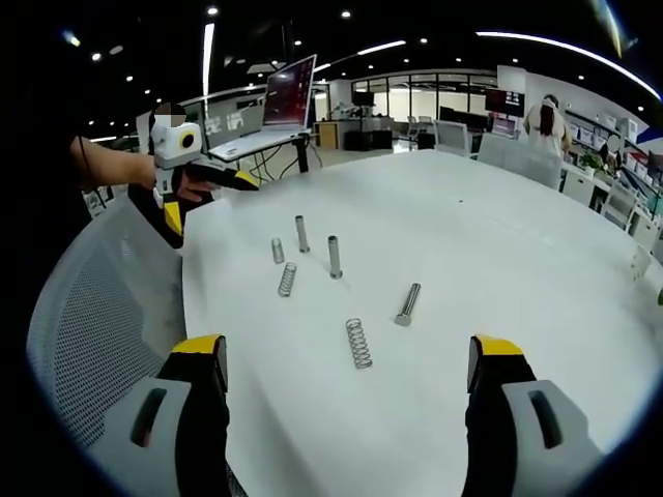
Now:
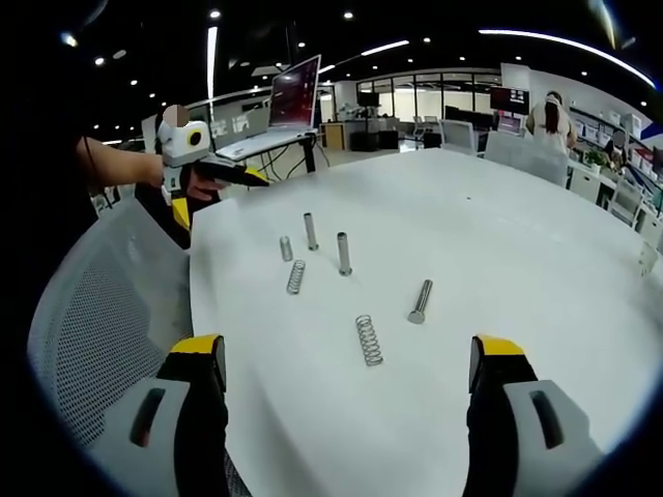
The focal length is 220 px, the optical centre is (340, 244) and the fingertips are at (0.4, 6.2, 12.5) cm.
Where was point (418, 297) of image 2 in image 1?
[406, 300]
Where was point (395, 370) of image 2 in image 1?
[385, 372]
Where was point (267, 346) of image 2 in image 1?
[259, 348]
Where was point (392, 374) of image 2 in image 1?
[382, 376]
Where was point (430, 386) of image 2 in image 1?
[419, 389]
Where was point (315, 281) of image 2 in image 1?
[306, 283]
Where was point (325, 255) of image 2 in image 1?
[316, 257]
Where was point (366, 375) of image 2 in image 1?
[357, 377]
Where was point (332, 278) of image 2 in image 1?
[322, 280]
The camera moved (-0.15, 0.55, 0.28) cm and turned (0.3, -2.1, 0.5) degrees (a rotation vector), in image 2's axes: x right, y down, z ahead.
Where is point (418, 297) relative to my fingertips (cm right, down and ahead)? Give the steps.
Match in image 1: (406, 300)
Lens distortion: small
Corrected for the turn = (406, 300) rotated by (-0.3, 2.1, -0.5) degrees = (415, 301)
Shift in y = 301 − 297 = 4 px, too small to triangulate
Estimated depth ≈ 23.0 cm
Right of the camera ≈ 8.7 cm
Down from the camera ≈ 5.9 cm
From the fingertips = (right, down, depth) − fingertips = (8.7, 5.9, 23.0) − (0.4, 6.2, 12.5) = (8.3, -0.3, 10.5) cm
Between the fingers? no
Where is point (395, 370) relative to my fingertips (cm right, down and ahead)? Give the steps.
Match in image 1: (385, 372)
Lens distortion: too large to triangulate
Estimated depth ≈ 16.6 cm
Right of the camera ≈ 4.8 cm
Down from the camera ≈ 11.0 cm
From the fingertips = (right, down, depth) − fingertips = (4.8, 11.0, 16.6) − (0.4, 6.2, 12.5) = (4.4, 4.8, 4.1) cm
Between the fingers? no
